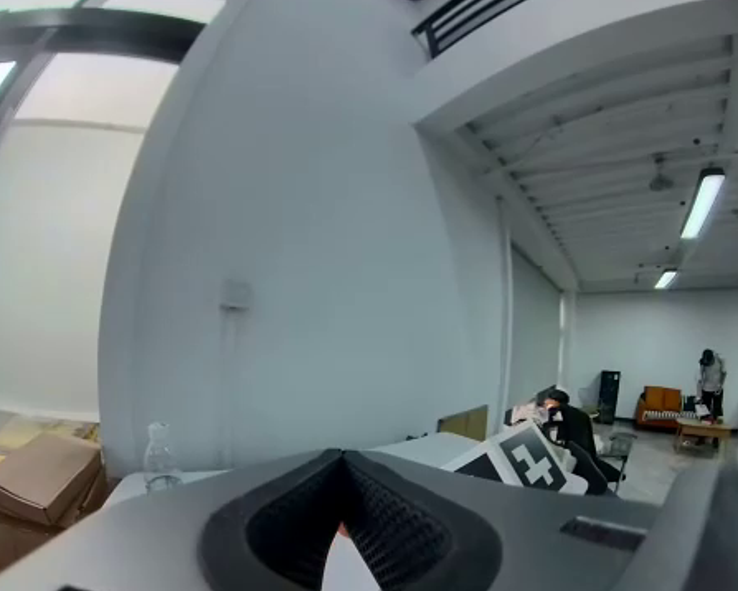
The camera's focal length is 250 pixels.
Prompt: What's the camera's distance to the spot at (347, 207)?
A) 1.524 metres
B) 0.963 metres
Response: B) 0.963 metres

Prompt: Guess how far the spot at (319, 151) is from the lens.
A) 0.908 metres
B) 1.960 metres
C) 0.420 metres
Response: A) 0.908 metres

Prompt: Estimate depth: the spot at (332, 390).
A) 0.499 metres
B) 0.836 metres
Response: B) 0.836 metres

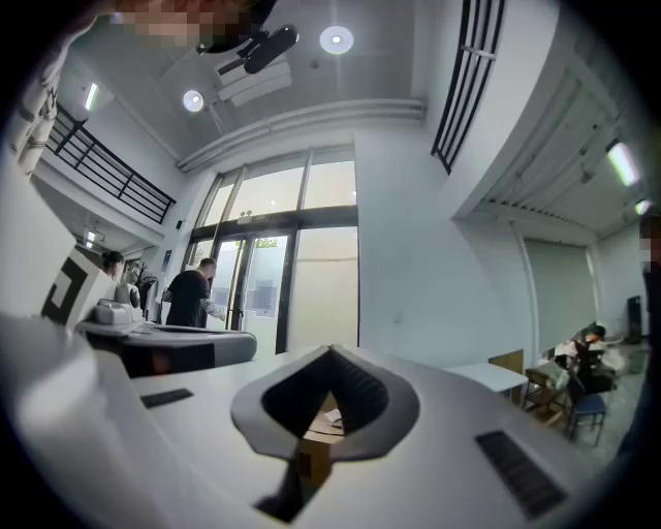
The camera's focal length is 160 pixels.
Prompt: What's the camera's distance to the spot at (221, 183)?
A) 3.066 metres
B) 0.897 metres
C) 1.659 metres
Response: A) 3.066 metres

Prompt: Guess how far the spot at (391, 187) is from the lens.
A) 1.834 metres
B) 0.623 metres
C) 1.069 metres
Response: A) 1.834 metres

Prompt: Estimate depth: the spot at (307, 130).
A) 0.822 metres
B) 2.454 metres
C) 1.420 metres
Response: B) 2.454 metres

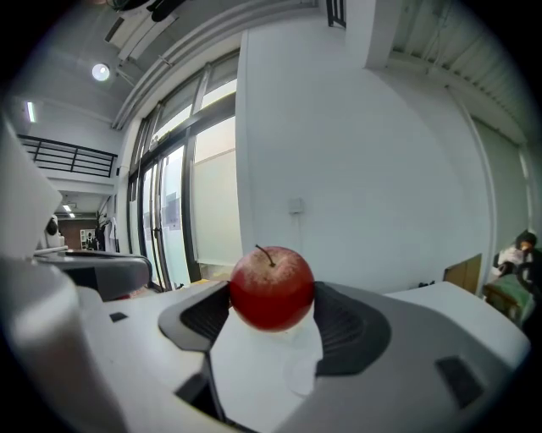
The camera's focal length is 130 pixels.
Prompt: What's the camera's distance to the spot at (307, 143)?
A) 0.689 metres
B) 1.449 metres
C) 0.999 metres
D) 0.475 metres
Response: A) 0.689 metres

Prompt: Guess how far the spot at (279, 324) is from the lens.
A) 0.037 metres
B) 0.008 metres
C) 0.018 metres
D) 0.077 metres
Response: D) 0.077 metres

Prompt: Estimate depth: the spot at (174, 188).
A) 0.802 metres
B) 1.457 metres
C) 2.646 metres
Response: B) 1.457 metres

